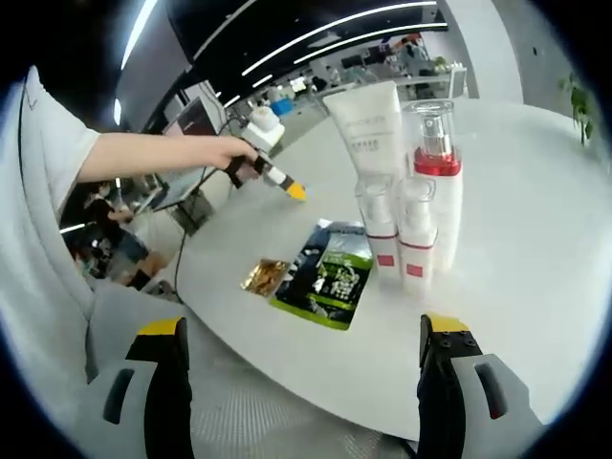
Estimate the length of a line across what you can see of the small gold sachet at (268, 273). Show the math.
Real span ≈ 6.4 cm
Opposite edges: (253, 293), (278, 260)
Span in the image = √((278 − 253)² + (293 − 260)²) = 41 px
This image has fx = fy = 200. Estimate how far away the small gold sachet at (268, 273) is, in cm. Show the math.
Distance = focal length × real span ÷ span in the image = 200 × 6.4 ÷ 41 = 31.2 cm
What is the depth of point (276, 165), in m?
0.72
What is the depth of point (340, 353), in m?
0.17
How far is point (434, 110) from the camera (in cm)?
9.5
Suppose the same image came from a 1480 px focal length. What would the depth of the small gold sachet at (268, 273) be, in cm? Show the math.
Distance = focal length × real span ÷ span in the image = 1480 × 6.4 ÷ 41 = 231.0 cm
